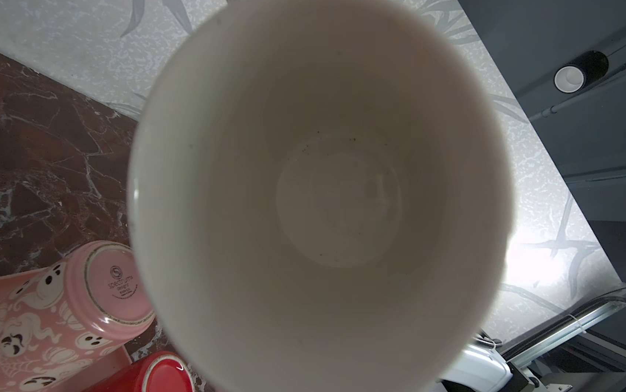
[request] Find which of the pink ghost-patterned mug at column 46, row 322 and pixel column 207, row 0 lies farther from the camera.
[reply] pixel column 207, row 0
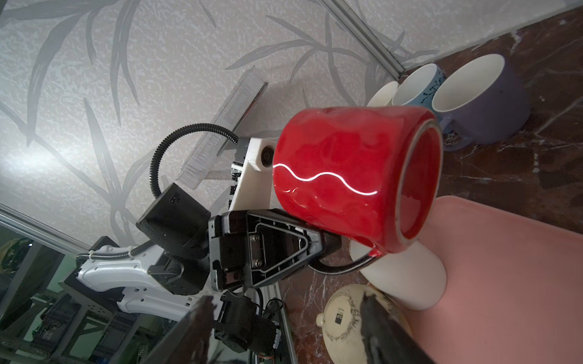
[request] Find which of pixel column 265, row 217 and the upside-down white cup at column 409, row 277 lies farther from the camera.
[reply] the upside-down white cup at column 409, row 277
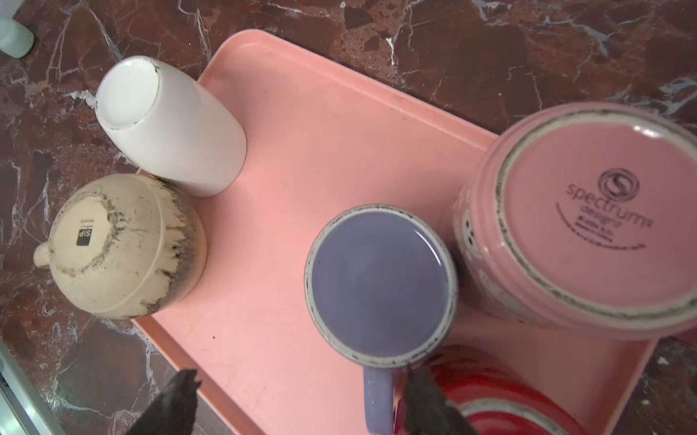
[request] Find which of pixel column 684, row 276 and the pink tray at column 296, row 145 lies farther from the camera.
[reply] the pink tray at column 296, row 145
